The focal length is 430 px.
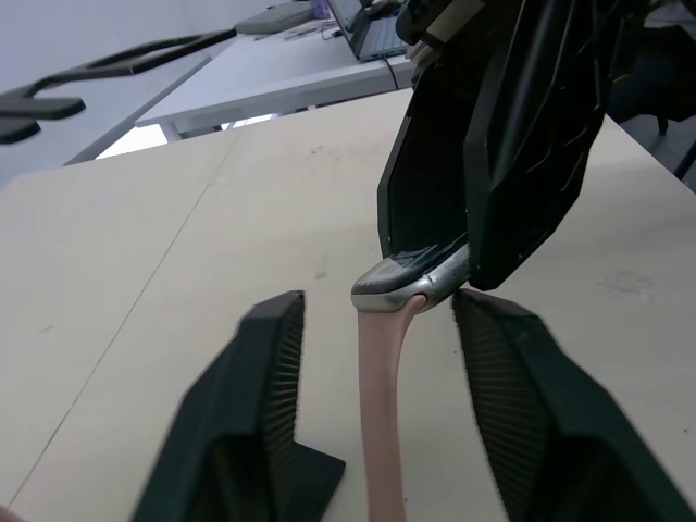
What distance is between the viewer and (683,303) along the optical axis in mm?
218

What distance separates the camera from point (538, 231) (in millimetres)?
93

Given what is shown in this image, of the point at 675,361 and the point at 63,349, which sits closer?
the point at 675,361

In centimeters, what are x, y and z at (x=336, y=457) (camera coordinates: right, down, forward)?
(-0.5, 9.1, 20.0)

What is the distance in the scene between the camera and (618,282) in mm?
240

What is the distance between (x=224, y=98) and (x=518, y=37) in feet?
2.97

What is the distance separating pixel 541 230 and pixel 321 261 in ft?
0.78

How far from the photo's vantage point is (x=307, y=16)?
47.75 inches

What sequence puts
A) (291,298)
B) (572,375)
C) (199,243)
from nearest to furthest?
1. (572,375)
2. (291,298)
3. (199,243)

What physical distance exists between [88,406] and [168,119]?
2.646ft

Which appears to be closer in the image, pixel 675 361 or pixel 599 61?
pixel 599 61

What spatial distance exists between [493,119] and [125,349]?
0.30 metres

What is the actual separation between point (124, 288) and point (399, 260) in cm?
32.7

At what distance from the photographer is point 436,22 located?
0.12 m

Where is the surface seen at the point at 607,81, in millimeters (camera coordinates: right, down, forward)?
(54, -38, 88)

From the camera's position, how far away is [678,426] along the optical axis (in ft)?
0.56

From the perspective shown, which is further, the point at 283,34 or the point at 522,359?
the point at 283,34

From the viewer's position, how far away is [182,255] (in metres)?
0.39

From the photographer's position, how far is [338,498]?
0.608 feet

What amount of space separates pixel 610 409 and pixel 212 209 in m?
0.43

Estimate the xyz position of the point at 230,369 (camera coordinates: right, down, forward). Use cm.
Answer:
(-1.8, 1.6, 6.6)

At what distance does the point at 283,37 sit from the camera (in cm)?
118.5

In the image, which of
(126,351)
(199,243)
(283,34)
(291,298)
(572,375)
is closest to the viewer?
(572,375)
